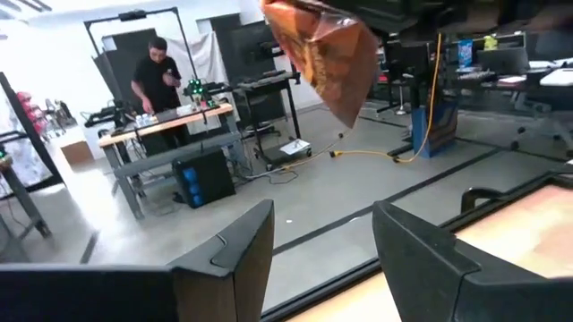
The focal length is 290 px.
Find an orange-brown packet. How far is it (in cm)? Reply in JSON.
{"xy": [327, 40], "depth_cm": 12.3}
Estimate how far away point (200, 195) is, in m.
2.973
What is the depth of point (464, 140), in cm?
328.2
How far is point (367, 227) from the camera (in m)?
2.154
